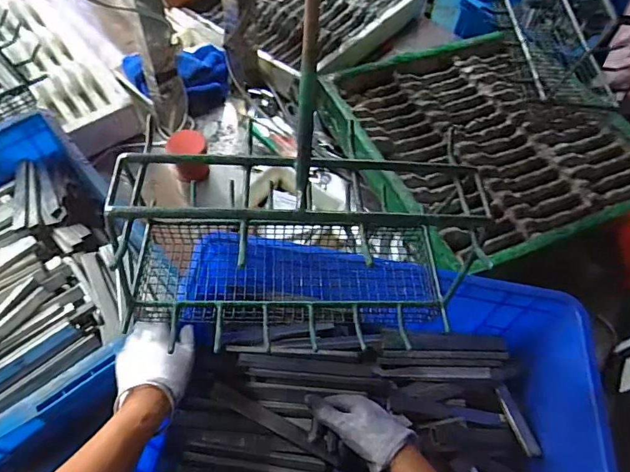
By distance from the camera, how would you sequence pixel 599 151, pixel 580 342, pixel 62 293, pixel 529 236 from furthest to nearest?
pixel 599 151 → pixel 529 236 → pixel 62 293 → pixel 580 342

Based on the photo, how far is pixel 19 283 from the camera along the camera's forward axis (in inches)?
25.23

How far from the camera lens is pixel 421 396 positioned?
636 millimetres

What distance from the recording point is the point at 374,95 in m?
0.986

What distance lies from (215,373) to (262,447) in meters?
0.121

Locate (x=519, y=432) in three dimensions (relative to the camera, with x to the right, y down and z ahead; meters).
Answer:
(0.273, 0.265, 0.616)

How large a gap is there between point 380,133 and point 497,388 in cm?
50.1

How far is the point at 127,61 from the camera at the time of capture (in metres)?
0.905

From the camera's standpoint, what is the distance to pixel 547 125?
2.991ft

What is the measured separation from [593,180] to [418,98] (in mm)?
374

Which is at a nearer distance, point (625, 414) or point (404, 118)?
point (625, 414)

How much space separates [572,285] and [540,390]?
30.2cm

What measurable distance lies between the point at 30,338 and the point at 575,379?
2.406 feet

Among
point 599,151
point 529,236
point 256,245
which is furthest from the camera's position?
point 599,151

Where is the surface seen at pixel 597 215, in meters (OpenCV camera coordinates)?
(0.498, -0.037, 0.817)

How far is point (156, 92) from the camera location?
2.865 feet

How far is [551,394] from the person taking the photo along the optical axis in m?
0.601

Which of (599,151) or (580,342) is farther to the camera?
(599,151)

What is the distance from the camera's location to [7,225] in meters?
0.701

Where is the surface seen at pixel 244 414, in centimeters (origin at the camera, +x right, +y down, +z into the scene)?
(-9.0, 22.4, 55.5)

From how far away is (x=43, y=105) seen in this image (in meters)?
0.921

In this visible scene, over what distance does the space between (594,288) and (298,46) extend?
0.809 metres
